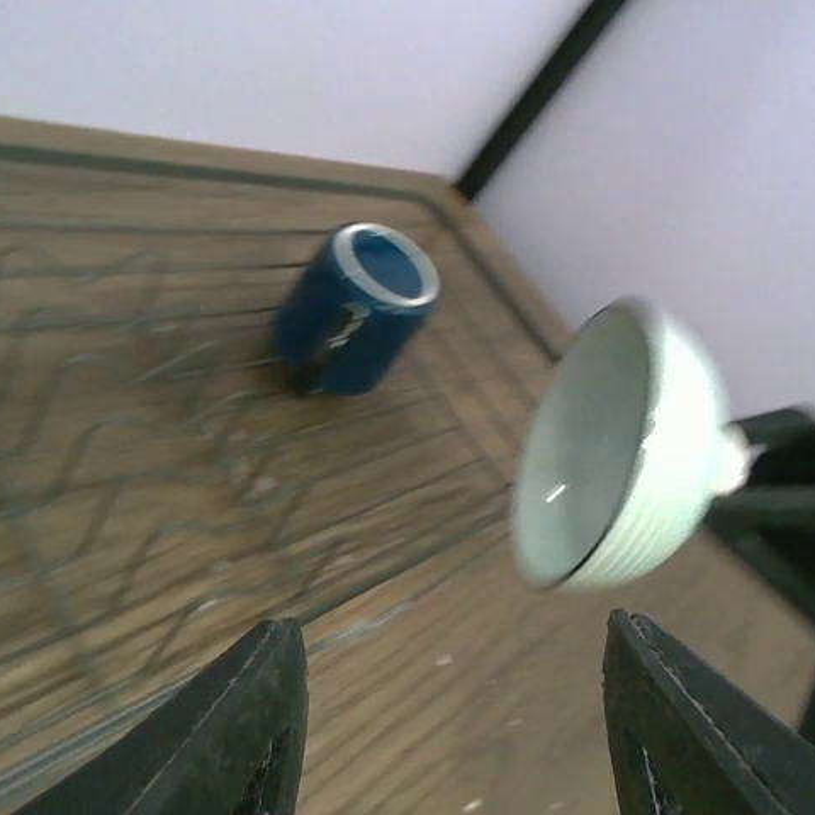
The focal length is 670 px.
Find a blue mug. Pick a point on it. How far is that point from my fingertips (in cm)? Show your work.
Where the fingertips would meet: pixel (456, 655), depth ≈ 9.5 cm
Blue mug: pixel (367, 289), depth ≈ 40.4 cm
Ahead = object depth − fingertip depth = 40.4 − 9.5 = 30.9 cm
Right of the fingertips ≈ -5.2 cm
Down from the fingertips ≈ -11.0 cm
Straight-line distance = √(ahead² + right² + down²) = √(30.9² + (-5.2)² + (-11.0)²) = 33.2 cm
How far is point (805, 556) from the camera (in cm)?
25.6
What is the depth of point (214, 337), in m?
0.453
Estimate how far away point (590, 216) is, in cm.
81.3
